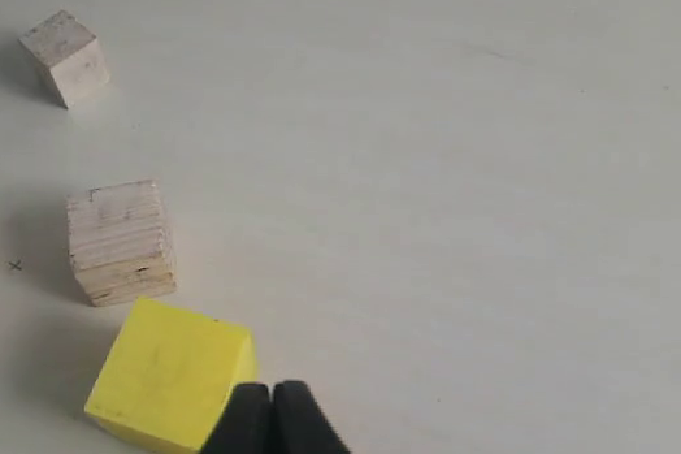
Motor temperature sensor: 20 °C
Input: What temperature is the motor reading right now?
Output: 20 °C
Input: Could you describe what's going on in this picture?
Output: Three blocks sit along the left side of a pale, mostly empty surface: two are bare wood and one is bright yellow. The dark tips of a gripper poke in at the bottom, right by the yellow block. A small cross is marked on the surface near the left edge.
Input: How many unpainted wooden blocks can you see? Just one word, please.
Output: Two
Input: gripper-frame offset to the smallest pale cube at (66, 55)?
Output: 12.5 centimetres left, 4.6 centimetres up, 33.6 centimetres forward
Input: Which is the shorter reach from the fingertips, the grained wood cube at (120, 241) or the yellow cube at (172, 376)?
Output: the yellow cube
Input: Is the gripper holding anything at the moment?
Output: No, its fingers look closed and empty.
